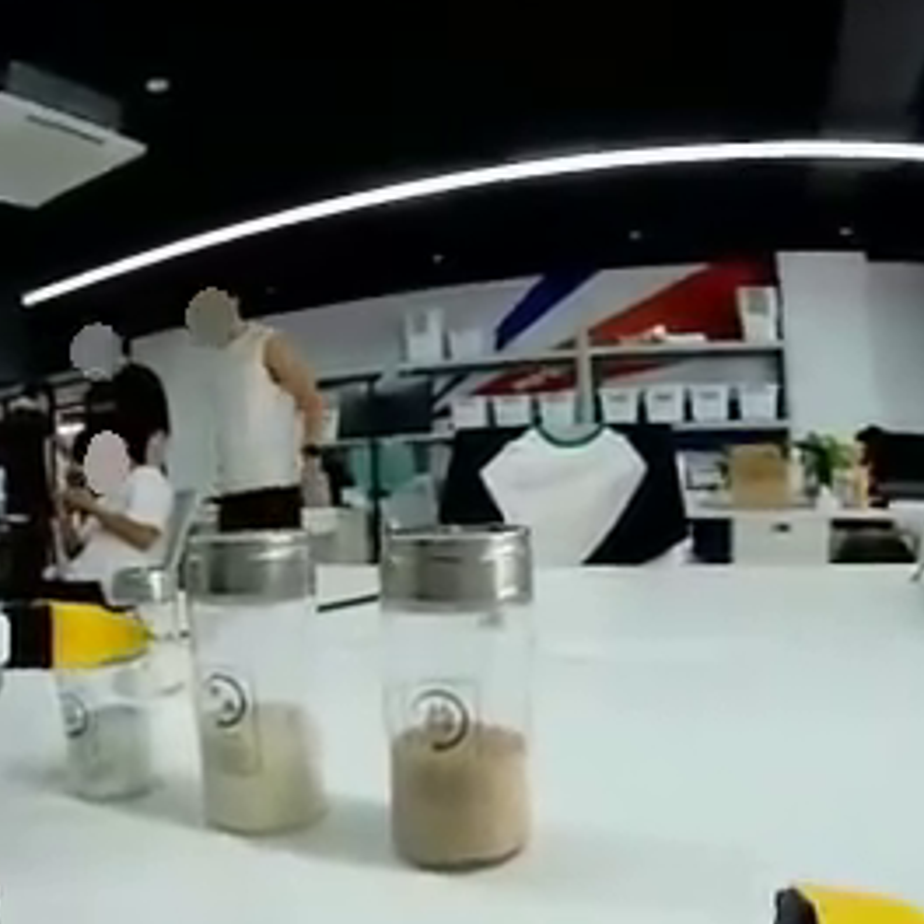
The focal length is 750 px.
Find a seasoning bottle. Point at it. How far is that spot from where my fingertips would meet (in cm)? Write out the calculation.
Where the fingertips would meet: at (444, 869), depth ≈ 12.8 cm
Seasoning bottle: at (456, 582), depth ≈ 24.4 cm
Forward = object depth - fingertip depth = 24.4 - 12.8 = 11.6 cm
Right of the fingertips ≈ 1.3 cm
Down from the fingertips ≈ -5.0 cm
Total distance = sqrt(forward^2 + right^2 + down^2) = sqrt(11.6^2 + 1.3^2 + (-5.0)^2) = 12.7 cm
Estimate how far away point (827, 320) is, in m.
3.995
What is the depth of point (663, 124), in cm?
298.8
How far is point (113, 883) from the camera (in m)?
0.248
